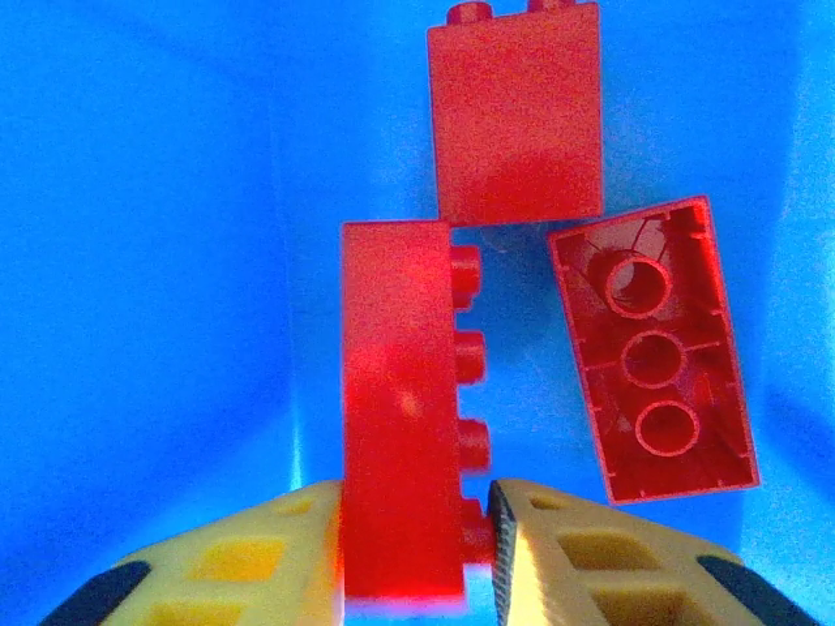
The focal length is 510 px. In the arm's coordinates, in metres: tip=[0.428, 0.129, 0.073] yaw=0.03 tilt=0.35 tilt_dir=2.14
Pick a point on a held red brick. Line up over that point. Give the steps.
Held red brick: pixel (398, 391)
Where the gripper would land: (419, 508)
Gap right in the picture ≈ 0.000 m
Gap up in the picture ≈ 0.025 m
Picture right, in the arm's axes = (cos(yaw), sin(yaw)) = (cos(0.03), sin(0.03)) = (1.000, 0.030)
Picture up, in the arm's axes = (-sin(yaw), cos(yaw)) = (-0.030, 1.000)
Move = gap right × picture right + gap up × picture up = 0.000 × (1.000, 0.030) + 0.025 × (-0.030, 1.000) = (-0.001, 0.025) m
Goal = tip + move = (0.428, 0.129) + (-0.001, 0.025) = (0.427, 0.154) m
Distance to move = √((-0.001)² + 0.025²) = 0.025 m
Lined up before moving (within 0.02 m)? 0.025 ≥ 0.02, so no
